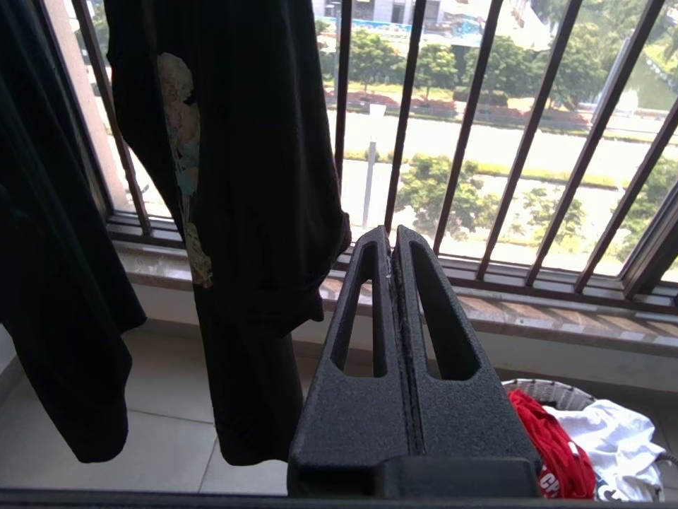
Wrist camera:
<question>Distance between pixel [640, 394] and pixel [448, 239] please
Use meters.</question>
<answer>0.783</answer>
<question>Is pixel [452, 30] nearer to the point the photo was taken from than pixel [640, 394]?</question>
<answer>yes</answer>
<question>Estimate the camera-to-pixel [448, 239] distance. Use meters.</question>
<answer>1.175</answer>
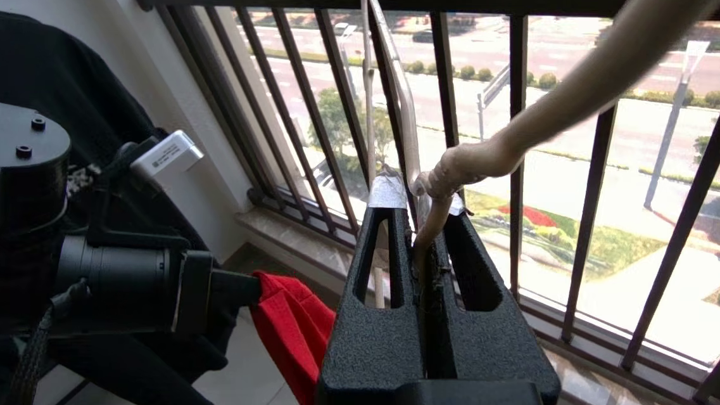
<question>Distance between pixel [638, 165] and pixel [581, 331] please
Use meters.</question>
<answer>0.474</answer>
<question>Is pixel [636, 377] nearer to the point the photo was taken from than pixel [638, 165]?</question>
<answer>no</answer>
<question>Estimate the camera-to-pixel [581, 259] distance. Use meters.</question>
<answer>0.748</answer>
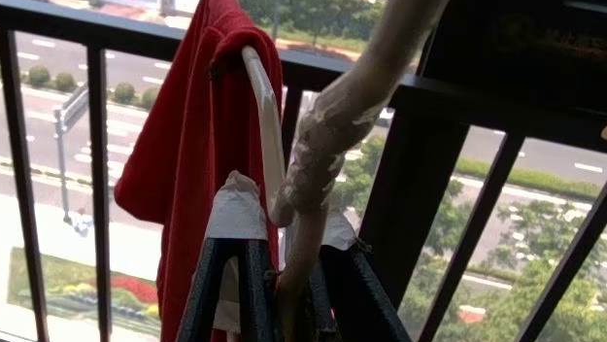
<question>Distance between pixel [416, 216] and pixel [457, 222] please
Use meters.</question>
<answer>0.063</answer>
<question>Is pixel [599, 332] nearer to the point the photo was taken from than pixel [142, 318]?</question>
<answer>yes</answer>
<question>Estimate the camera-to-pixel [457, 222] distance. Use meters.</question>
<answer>0.902</answer>
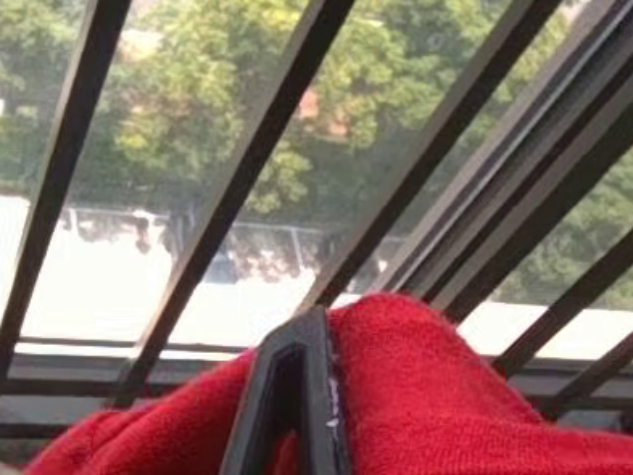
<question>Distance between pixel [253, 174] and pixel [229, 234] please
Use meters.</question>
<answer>0.093</answer>
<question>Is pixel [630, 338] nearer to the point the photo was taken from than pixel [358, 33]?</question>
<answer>no</answer>
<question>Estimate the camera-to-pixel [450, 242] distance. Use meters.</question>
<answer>0.981</answer>
